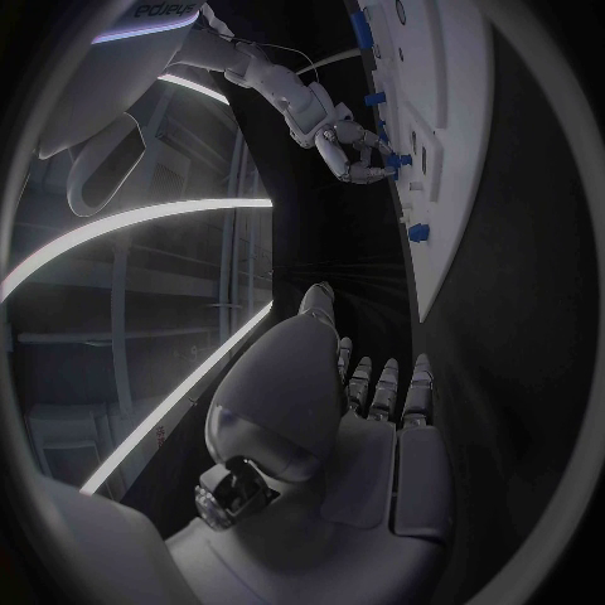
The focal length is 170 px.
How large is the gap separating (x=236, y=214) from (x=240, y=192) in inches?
15.86

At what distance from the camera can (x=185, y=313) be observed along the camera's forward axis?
196.4cm

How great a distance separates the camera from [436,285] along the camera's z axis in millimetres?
139

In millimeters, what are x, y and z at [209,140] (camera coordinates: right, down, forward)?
(-1693, -2306, 2253)

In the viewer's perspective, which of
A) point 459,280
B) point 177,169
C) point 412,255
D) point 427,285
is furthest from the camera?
point 177,169

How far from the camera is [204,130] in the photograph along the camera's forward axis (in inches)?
83.64

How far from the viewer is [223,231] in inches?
95.81

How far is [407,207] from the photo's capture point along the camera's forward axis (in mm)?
214

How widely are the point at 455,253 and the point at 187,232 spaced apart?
265.2 centimetres

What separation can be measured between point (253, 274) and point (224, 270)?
0.49 meters

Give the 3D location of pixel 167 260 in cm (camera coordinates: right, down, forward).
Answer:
(-173.0, -43.1, 172.2)

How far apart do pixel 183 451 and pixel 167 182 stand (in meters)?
2.57

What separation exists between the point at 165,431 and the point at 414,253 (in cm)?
261.3

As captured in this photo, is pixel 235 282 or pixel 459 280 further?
pixel 235 282

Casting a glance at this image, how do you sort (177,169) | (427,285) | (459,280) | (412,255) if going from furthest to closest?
(177,169)
(412,255)
(427,285)
(459,280)

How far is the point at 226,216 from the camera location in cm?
243.8

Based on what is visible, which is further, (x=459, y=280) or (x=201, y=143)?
(x=201, y=143)

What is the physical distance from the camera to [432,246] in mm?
141

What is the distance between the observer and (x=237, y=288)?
2.53 meters

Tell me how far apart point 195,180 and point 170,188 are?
48.0 cm

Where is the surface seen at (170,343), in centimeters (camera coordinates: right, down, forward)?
(-169.9, 40.4, 176.6)

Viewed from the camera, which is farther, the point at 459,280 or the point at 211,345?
the point at 211,345

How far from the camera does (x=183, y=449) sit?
0.63 m
